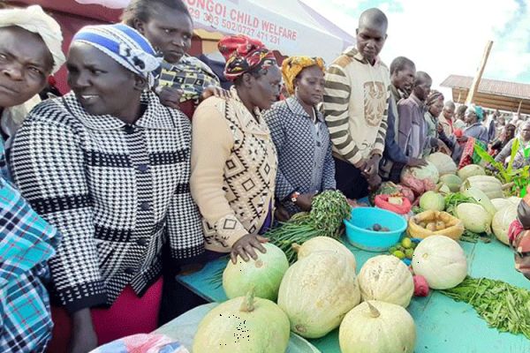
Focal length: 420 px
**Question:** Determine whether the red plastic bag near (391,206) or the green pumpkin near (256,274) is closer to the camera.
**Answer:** The green pumpkin.

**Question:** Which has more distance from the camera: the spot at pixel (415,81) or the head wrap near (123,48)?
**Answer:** The spot at pixel (415,81).

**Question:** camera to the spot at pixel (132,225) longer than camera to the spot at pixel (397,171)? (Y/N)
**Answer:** N.

